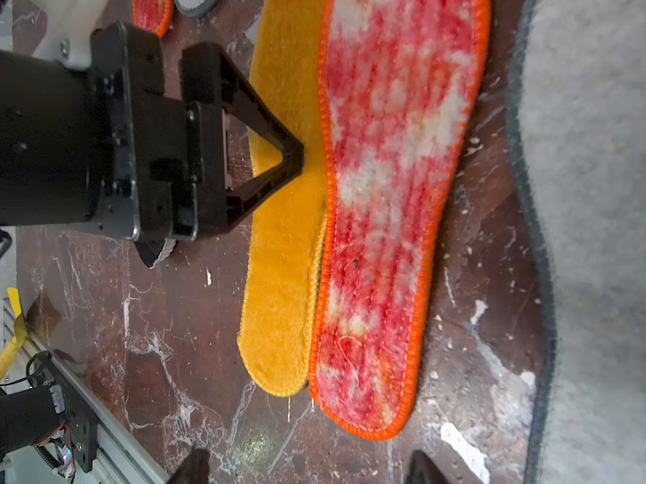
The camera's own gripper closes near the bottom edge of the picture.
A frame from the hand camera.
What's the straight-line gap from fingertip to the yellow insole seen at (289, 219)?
approximately 13.0 centimeters
